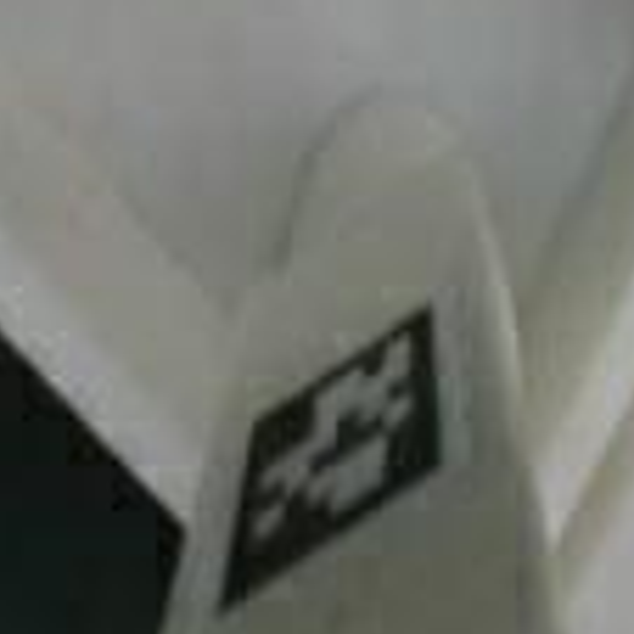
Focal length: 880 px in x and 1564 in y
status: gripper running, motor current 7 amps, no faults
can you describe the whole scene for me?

it's a blurry close-up of a pale, round-topped piece with a black and white square marker on it. pale angled edges run along both sides, with a plain greyish surface behind. the lower left corner is very dark.

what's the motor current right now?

the motor current is 7 amps.

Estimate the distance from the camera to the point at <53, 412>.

The distance between the lens and the point at <53, 412> is 15.4 centimetres.

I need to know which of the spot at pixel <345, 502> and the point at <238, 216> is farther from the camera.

Between the spot at pixel <345, 502> and the point at <238, 216>, the more distant from the lens is the point at <238, 216>.

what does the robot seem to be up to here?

maybe handling or assembling pale parts

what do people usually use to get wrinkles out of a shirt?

an iron or a steamer

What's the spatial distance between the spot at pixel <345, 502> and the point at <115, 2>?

As the crow flies, the spot at pixel <345, 502> to the point at <115, 2> is 7.5 centimetres.

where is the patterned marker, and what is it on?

it's on the front of the pale piece with the rounded top.

